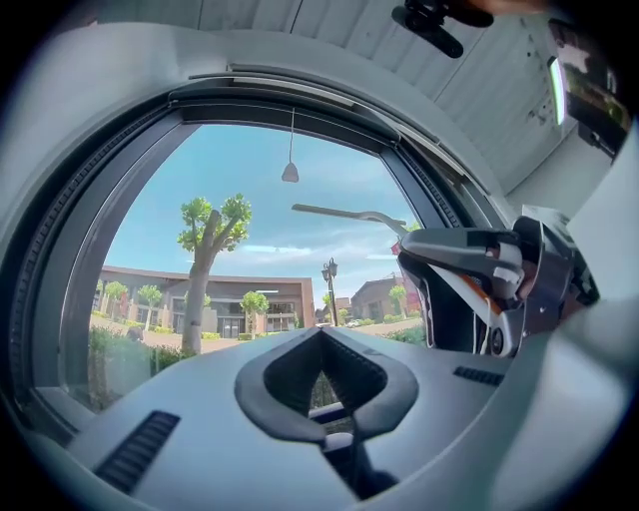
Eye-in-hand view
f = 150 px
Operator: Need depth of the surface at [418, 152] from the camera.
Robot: 422 millimetres
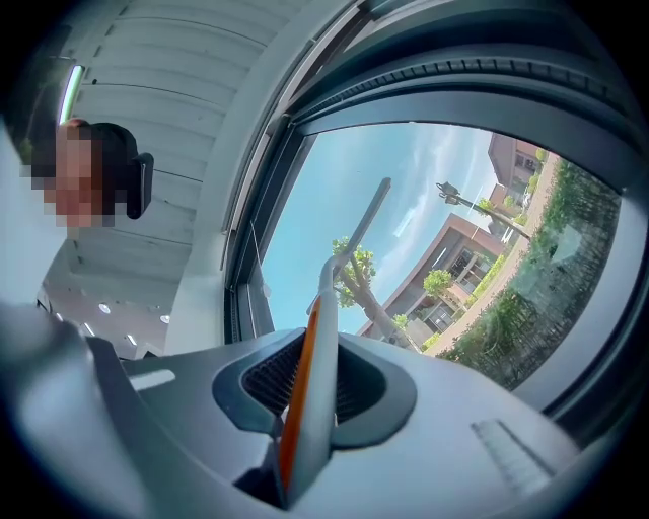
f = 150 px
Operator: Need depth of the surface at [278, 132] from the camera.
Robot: 453 millimetres
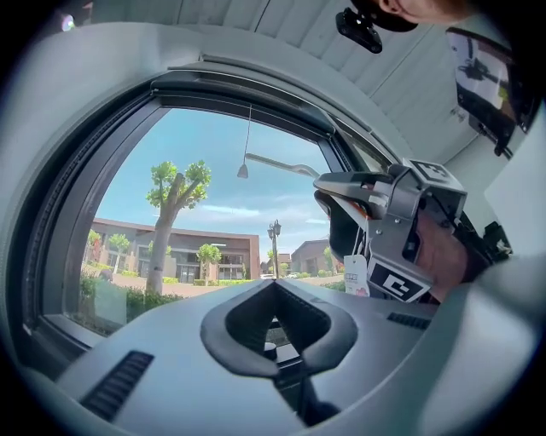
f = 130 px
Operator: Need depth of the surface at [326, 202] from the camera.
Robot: 174 millimetres
